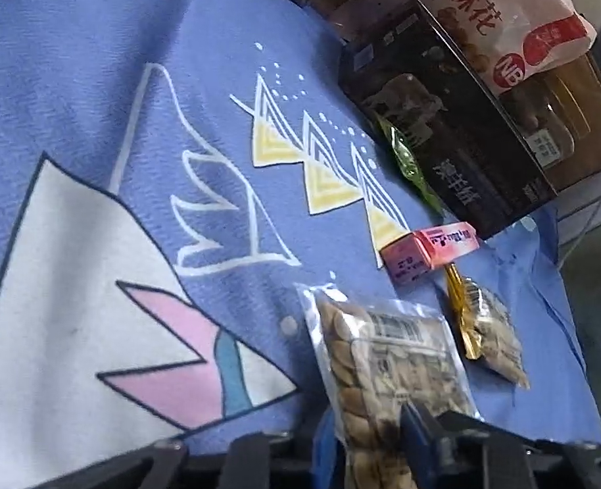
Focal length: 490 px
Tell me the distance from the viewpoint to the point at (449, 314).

about 287 millimetres

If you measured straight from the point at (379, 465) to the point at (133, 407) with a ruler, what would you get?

about 78 millimetres

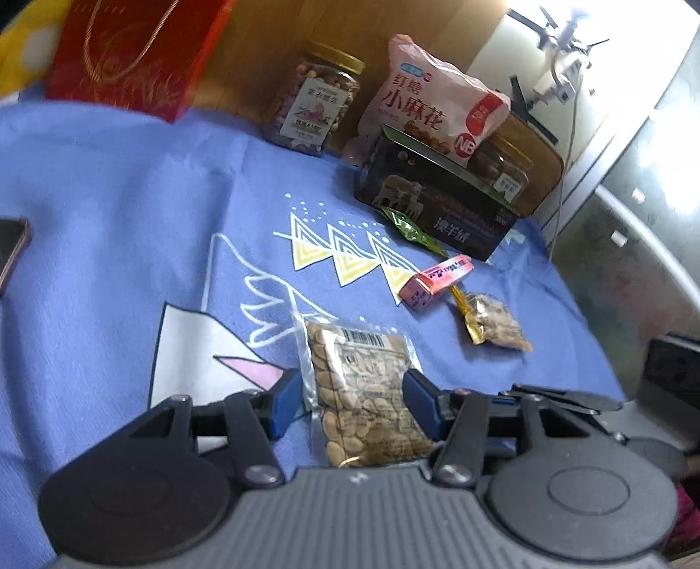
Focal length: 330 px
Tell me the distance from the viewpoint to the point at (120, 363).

about 117 millimetres

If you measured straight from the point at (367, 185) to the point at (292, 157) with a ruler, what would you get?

about 105 millimetres

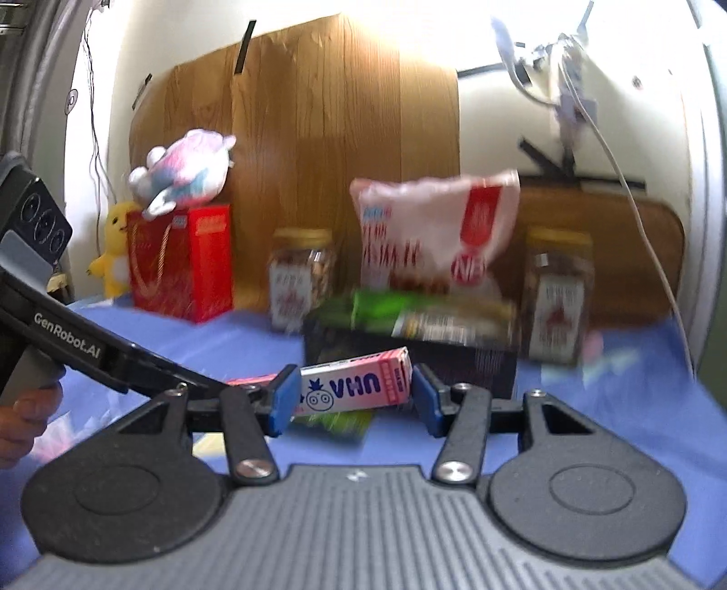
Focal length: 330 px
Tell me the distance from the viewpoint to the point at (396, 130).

about 464 millimetres

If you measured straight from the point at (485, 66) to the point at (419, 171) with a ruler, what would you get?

about 203 millimetres

